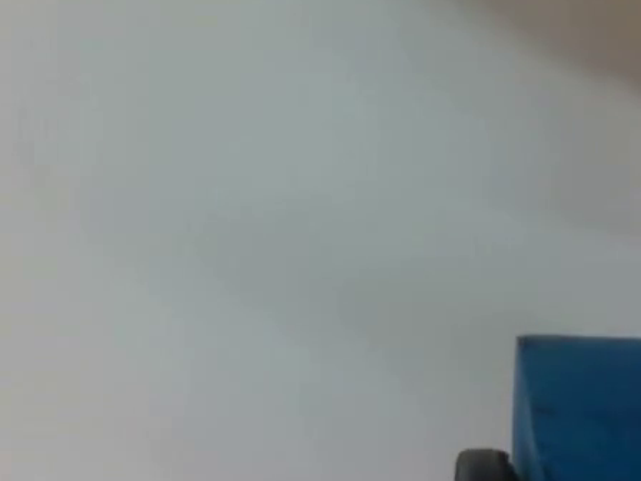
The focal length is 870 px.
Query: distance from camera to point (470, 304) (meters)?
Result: 0.257
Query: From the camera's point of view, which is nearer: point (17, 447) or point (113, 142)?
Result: point (113, 142)
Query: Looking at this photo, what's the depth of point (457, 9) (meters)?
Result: 0.245
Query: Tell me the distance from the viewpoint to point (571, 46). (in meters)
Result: 0.231
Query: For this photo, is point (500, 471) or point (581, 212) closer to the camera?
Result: point (500, 471)
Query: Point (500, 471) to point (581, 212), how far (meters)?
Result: 0.142
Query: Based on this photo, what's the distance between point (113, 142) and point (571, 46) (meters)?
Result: 0.165
